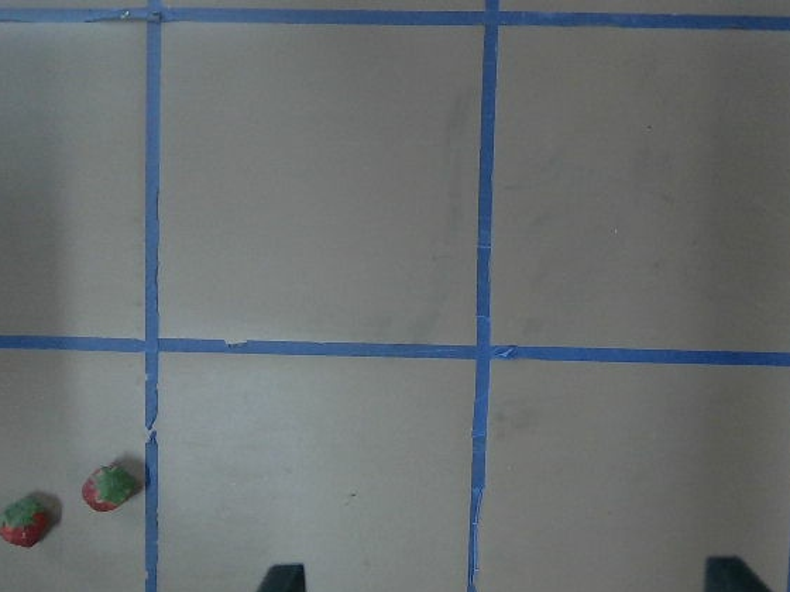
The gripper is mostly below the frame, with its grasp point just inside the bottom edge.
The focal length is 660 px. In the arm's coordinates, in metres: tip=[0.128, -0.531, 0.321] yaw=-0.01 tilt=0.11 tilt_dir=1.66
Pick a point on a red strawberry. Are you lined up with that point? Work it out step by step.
Red strawberry: at (24, 520)
Spot straight below the gripper: (479, 419)
Gap right in the picture ≈ -0.326 m
Gap up in the picture ≈ -0.062 m
Picture right, in the arm's axes = (cos(yaw), sin(yaw)) = (cos(-0.01), sin(-0.01)) = (1.000, -0.010)
Picture up, in the arm's axes = (-sin(yaw), cos(yaw)) = (0.010, 1.000)
Move = gap right × picture right + gap up × picture up = -0.326 × (1.000, -0.010) + (-0.062) × (0.010, 1.000) = (-0.327, -0.059) m
Goal = tip + move = (0.128, -0.531) + (-0.327, -0.059) = (-0.199, -0.590) m
Length of the move = √((-0.327)² + (-0.059)²) = 0.332 m
Lined up (within 0.02 m)? 0.332 ≥ 0.02, so no
